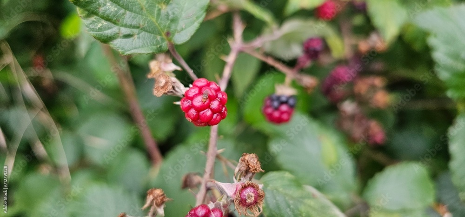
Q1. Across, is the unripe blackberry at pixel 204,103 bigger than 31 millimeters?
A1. no

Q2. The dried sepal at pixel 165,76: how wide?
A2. about 8 millimeters

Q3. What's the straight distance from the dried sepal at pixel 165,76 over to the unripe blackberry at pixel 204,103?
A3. about 14 millimeters

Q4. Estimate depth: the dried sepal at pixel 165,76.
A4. about 93 millimeters

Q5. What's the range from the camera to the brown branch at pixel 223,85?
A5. about 107 millimeters

